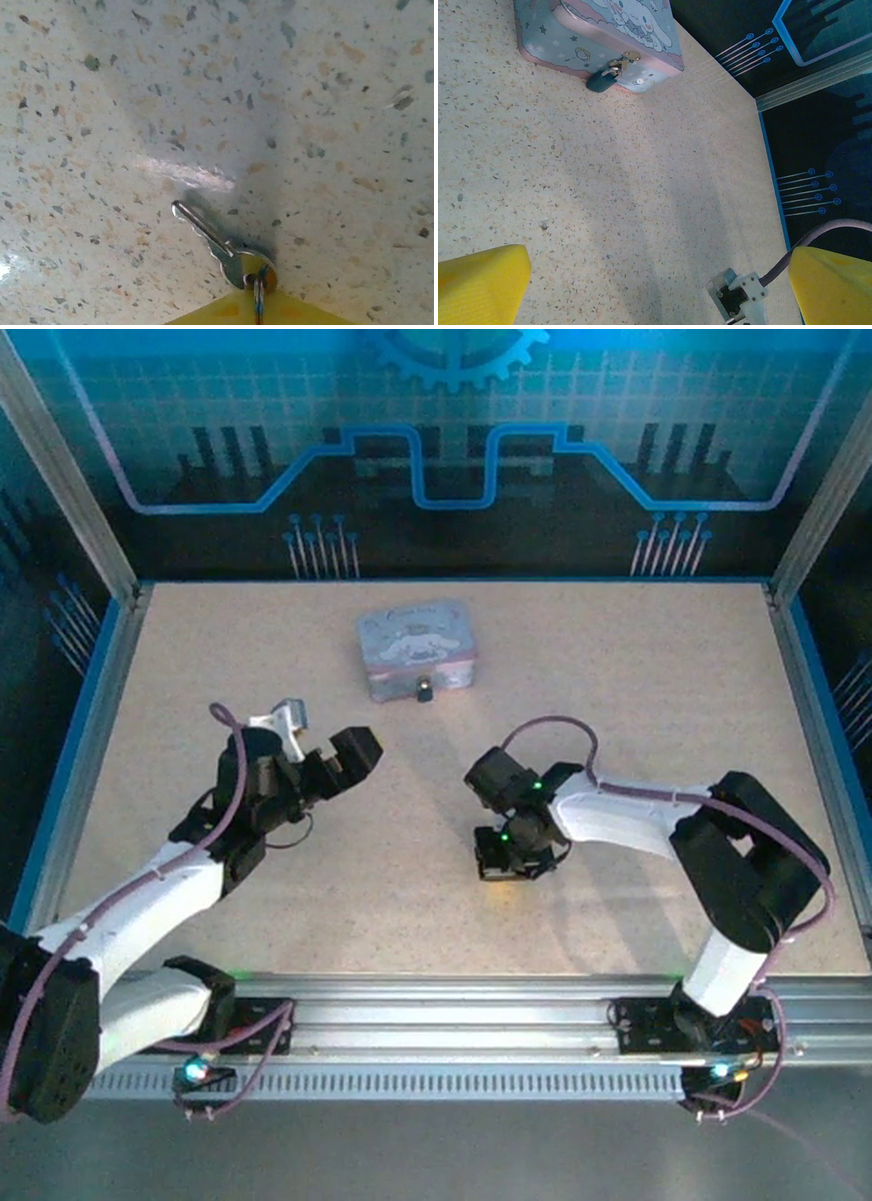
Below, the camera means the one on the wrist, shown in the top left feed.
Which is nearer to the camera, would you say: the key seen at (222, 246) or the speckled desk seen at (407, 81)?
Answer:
Should be the speckled desk.
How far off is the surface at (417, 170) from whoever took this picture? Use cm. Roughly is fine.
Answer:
Its depth is about 7 cm.
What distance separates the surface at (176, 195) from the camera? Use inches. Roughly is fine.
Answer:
It's about 3 in away.
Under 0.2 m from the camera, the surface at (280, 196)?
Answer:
yes
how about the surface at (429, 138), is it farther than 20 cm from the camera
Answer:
no
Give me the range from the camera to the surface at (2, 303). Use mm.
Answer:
I'd estimate 129 mm.
